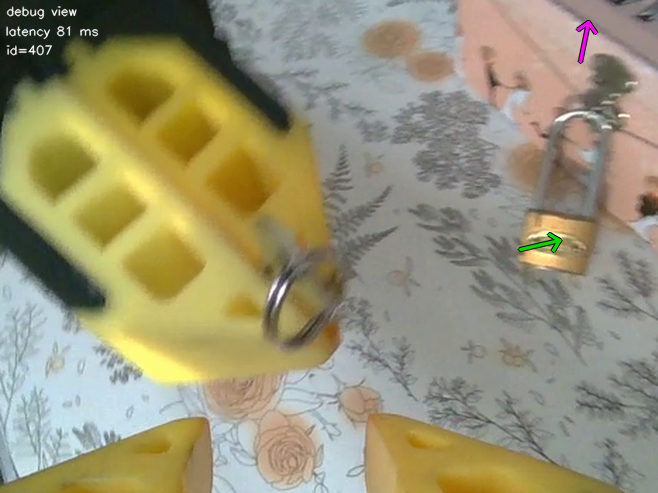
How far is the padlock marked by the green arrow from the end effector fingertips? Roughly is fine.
0.20 m.

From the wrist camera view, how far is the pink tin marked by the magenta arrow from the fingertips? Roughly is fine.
0.22 m.

